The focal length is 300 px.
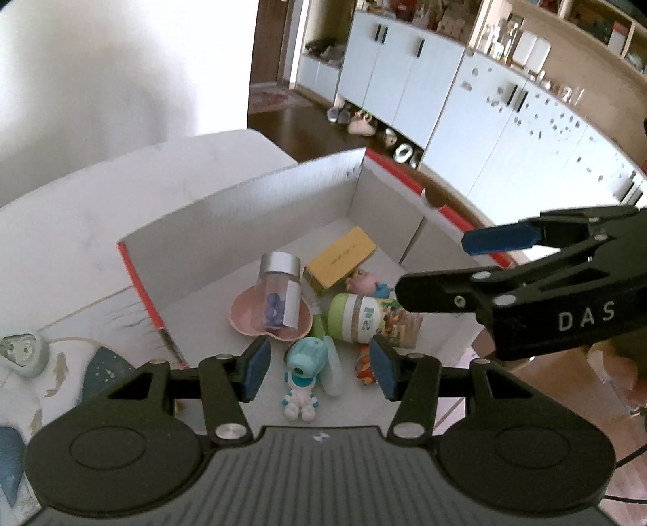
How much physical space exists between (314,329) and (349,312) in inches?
1.44

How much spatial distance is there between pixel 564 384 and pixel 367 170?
146.1 cm

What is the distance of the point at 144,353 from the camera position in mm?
262

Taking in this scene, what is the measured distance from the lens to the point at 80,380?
22.6cm

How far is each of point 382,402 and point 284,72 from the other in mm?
3068

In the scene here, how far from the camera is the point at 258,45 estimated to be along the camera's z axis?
7.011 ft

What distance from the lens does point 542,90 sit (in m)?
1.052

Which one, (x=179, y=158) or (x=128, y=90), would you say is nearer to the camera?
(x=179, y=158)

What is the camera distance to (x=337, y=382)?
0.838 feet

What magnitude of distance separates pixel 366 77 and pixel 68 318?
229.1 centimetres

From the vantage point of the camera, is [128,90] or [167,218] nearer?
[167,218]

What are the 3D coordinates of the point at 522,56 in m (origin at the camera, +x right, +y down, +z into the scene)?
(1.214, -1.333, 1.185)

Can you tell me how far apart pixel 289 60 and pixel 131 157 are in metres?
2.634

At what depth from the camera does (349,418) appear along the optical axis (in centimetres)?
24.1

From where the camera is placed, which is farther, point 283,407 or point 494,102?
point 494,102

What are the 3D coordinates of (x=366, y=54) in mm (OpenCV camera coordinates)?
(330, -1600, 1775)

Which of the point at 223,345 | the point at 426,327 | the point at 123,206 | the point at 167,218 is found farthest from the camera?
the point at 123,206

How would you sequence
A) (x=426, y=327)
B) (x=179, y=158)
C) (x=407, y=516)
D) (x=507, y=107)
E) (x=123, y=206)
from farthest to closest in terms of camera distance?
(x=507, y=107) → (x=179, y=158) → (x=123, y=206) → (x=426, y=327) → (x=407, y=516)

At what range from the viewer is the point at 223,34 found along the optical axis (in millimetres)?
814

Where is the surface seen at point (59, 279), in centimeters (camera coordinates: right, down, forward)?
(-32.2, 0.2, 28.2)

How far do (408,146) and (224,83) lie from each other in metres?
1.344

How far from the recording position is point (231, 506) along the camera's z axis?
1.64 inches

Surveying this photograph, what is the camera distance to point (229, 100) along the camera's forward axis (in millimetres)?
1064
